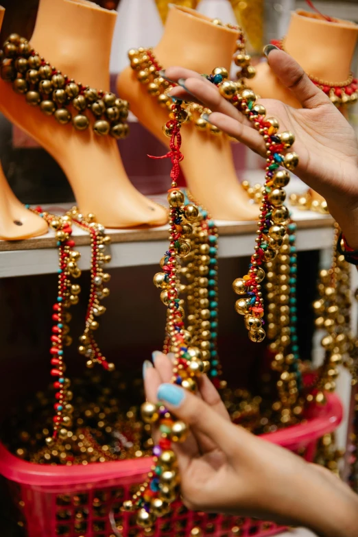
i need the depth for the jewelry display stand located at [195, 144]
0.549 m

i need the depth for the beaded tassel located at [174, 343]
0.398 m

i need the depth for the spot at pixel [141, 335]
0.702 m

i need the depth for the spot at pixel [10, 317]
0.643 m

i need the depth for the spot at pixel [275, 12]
0.733 m

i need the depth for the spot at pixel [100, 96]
0.506 m

